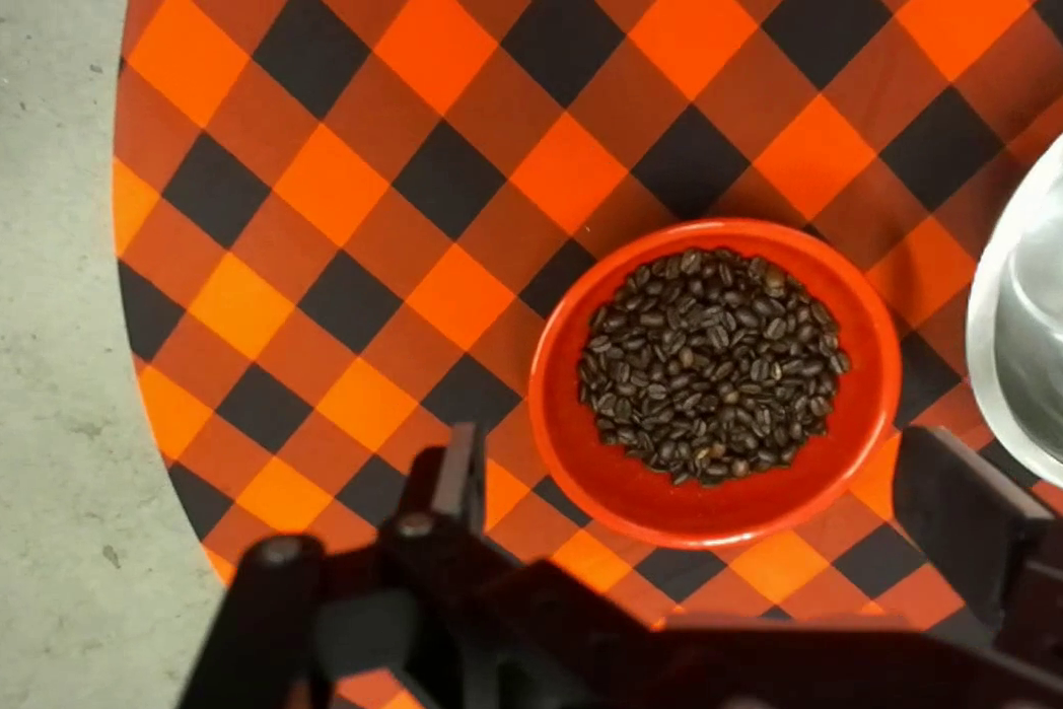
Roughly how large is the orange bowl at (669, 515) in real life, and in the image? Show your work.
True size ≈ 16.0 cm
Edges: (535, 441), (891, 323)
Size in the image = √((891 − 535)² + (441 − 323)²) = 375 px
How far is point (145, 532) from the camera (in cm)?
134.2
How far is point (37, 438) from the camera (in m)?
1.26
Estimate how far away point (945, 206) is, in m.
0.34
